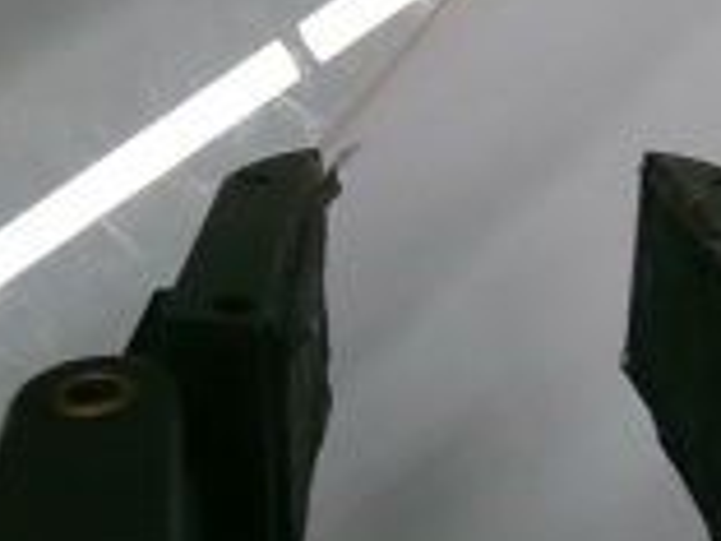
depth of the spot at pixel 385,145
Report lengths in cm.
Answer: 16 cm
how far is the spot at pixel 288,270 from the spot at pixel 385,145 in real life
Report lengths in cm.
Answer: 8 cm
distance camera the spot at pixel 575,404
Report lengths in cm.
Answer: 14 cm
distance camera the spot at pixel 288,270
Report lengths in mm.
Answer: 83 mm
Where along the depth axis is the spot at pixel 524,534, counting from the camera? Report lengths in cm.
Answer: 13 cm
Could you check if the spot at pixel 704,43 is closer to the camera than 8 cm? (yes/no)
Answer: no
